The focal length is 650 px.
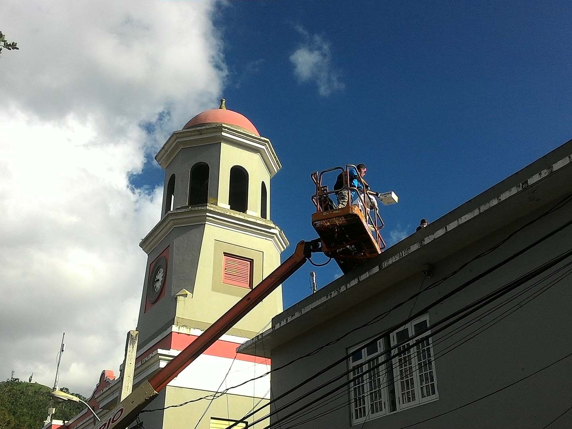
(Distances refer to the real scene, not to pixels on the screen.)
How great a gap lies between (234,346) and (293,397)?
9.18m

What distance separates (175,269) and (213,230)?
2.11 m

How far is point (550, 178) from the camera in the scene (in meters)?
9.98

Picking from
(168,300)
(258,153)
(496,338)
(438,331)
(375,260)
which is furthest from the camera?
(258,153)

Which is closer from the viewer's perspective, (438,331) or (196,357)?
(438,331)

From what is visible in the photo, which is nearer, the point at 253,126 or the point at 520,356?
the point at 520,356

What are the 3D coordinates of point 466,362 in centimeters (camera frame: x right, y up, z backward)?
(301, -247, -1091)

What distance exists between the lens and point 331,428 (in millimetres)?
13078

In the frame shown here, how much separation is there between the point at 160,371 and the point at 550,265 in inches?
405

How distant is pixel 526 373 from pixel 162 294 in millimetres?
17164

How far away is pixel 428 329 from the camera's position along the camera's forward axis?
8.62 meters

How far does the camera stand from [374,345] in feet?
42.6

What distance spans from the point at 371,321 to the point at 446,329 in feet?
6.61

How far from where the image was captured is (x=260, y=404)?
74.1ft

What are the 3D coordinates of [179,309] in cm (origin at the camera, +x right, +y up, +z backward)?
(-382, -341, -2341)

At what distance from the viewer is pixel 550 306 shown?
32.6 feet

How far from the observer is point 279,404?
14898mm

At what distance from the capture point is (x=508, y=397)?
32.8ft

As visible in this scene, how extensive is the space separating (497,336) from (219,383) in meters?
13.7

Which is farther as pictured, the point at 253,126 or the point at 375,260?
the point at 253,126

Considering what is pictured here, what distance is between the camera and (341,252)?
549 inches

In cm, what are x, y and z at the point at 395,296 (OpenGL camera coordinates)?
(216, -163, -1291)

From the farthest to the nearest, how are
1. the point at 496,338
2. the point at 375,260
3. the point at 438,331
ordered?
the point at 375,260, the point at 496,338, the point at 438,331
